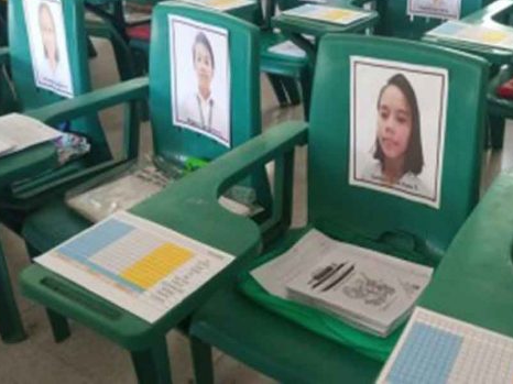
closer to viewer the sheet of paper at (137, 263) vs the green chair backrest at (422, 136) ... the sheet of paper
the point at (433, 187) depth (from camera) ... 1.8 metres
further back: the point at (502, 277) or the point at (202, 117) ... the point at (202, 117)
the point at (29, 201) depth estimate ... 2.1 metres
